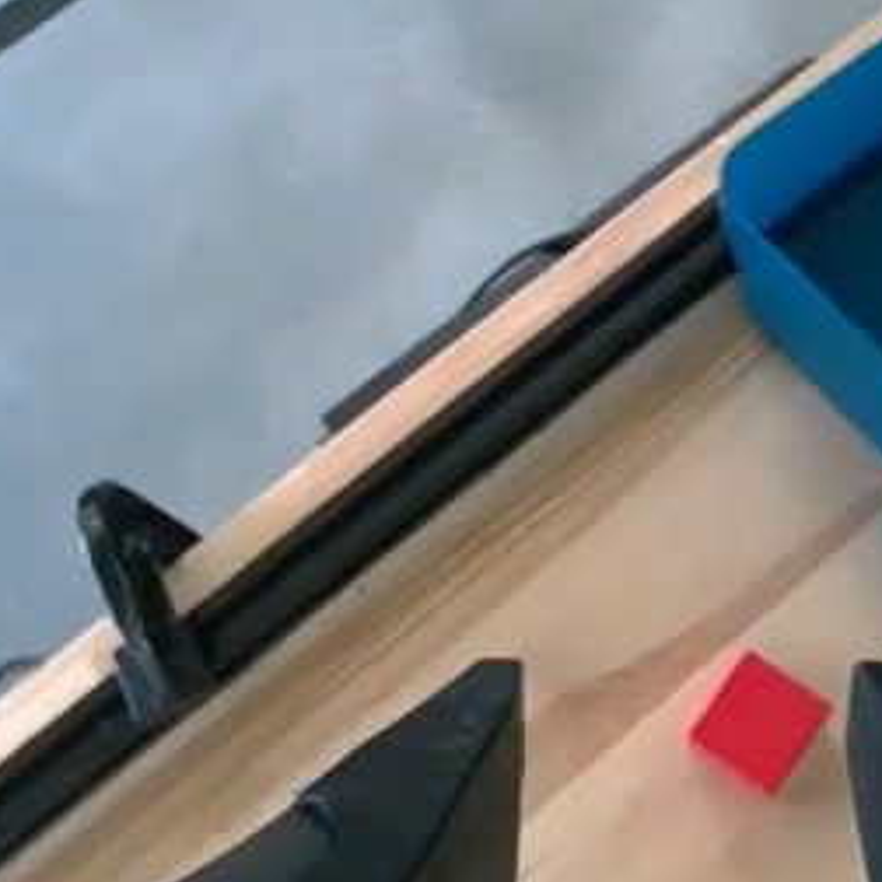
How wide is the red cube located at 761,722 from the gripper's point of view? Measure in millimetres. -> 29 mm
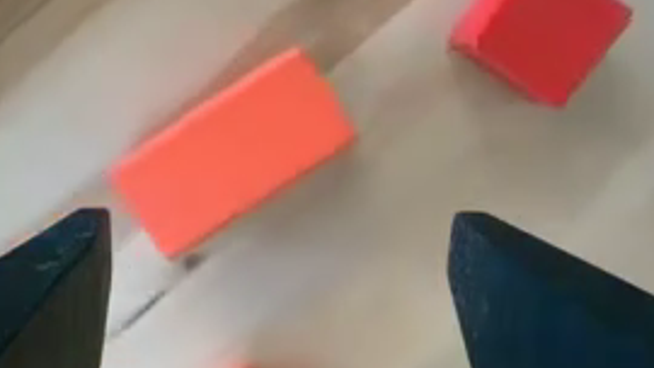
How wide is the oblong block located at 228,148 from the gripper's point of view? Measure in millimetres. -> 30 mm
